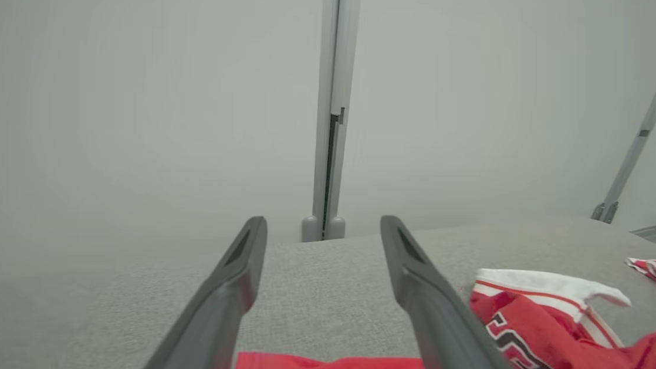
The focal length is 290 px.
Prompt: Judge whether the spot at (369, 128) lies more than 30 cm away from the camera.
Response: Yes.

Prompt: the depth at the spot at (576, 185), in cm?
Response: The spot at (576, 185) sits about 90.0 cm away.

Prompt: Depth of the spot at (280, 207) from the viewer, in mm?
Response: 691 mm, roughly.

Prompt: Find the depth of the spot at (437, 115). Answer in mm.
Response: About 685 mm from the camera.

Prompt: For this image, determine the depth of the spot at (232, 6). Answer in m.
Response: The depth is 0.516 m.

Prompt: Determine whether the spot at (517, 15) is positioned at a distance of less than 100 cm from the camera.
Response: Yes.

